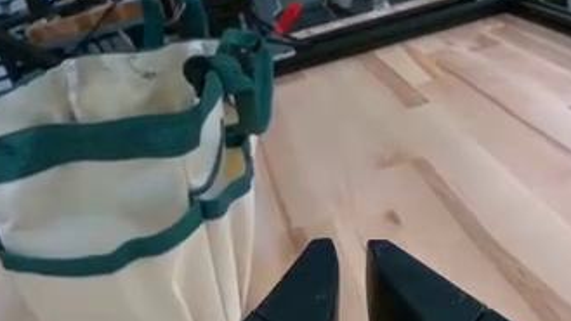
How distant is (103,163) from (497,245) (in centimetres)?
23.1

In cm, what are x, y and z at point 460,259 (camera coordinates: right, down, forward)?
(10.5, 5.9, 33.5)

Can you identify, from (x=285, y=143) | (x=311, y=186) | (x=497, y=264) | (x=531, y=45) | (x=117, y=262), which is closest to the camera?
(x=117, y=262)

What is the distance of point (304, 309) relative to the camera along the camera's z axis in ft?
0.25

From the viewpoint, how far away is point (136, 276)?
9.82 inches

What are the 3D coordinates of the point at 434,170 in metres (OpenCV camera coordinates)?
(0.114, 0.008, 0.429)

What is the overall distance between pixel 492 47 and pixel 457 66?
61 mm

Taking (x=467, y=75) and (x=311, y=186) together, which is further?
(x=467, y=75)

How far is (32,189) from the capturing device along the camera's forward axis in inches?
9.55

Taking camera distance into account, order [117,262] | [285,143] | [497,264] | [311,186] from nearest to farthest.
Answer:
1. [117,262]
2. [497,264]
3. [311,186]
4. [285,143]

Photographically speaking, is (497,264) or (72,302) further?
(497,264)

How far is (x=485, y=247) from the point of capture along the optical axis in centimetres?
33.8

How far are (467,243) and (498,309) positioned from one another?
60 millimetres

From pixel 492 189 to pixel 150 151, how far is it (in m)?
0.25

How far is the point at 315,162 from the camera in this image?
48.7 cm

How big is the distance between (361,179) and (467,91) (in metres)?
0.17

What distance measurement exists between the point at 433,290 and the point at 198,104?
17.7 centimetres

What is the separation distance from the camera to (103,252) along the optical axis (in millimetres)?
249

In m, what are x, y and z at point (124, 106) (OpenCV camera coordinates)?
(-0.106, -0.035, 0.379)

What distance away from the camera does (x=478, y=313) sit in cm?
7.3

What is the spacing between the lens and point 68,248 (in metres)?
0.25

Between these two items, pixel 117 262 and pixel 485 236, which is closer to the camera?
pixel 117 262

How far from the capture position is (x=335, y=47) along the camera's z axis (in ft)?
2.34
